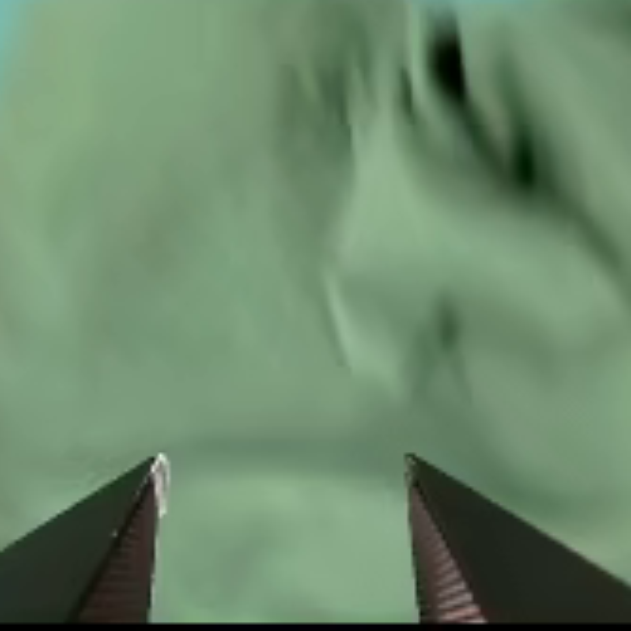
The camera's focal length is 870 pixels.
Relative to the camera, the spot at pixel [149, 549] sits at a depth of 15.5 cm.
The spot at pixel [629, 598] is at a depth of 11.1 cm.
The spot at pixel [557, 553] has a depth from the camera of 12.4 cm.
The range from the camera to the spot at pixel [39, 553] is 11.9 cm.
A straight line from the spot at pixel [115, 508] to the spot at pixel [85, 557] would be 1.7 cm long.
In terms of distance to the camera, between the spot at pixel [515, 579] and the spot at pixel [115, 508] the larger belongs to the spot at pixel [115, 508].
Measured from the camera, the spot at pixel [85, 557] is 12.1 cm away.
The spot at pixel [557, 553] and the spot at pixel [149, 549] are 7.2 cm apart.
